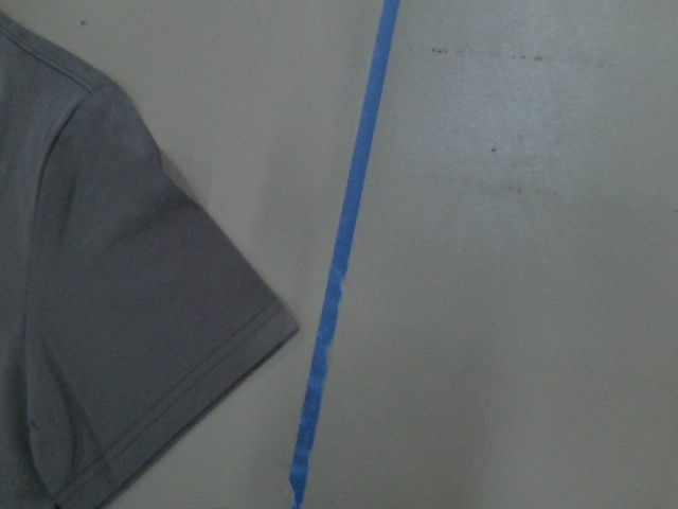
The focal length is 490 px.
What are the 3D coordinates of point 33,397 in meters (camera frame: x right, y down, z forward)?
(-0.185, 0.087, 0.294)

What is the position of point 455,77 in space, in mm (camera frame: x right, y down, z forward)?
(68, -103, 289)

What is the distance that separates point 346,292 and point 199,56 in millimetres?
183

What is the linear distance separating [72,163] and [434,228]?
238 millimetres

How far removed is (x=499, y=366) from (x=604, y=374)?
5.2 centimetres

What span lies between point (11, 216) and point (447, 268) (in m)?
0.284

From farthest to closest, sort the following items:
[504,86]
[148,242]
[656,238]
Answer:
1. [148,242]
2. [504,86]
3. [656,238]

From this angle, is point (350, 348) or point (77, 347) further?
point (77, 347)

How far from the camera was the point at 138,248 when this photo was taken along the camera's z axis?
1.001ft

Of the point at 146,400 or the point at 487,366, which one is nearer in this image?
the point at 487,366

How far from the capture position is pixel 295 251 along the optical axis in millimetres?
289

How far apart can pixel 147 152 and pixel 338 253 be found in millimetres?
142

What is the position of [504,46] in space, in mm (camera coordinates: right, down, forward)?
(96, -121, 287)

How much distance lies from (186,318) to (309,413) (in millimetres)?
92

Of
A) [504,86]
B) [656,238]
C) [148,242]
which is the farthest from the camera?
[148,242]

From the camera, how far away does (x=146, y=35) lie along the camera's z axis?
330mm

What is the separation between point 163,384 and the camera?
0.289 metres

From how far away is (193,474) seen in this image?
27.7 centimetres

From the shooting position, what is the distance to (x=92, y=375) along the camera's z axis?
296 mm

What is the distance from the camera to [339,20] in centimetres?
30.8

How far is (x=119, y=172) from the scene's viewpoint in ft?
1.034

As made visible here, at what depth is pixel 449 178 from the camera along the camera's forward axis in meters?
0.281

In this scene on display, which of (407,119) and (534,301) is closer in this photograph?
(534,301)
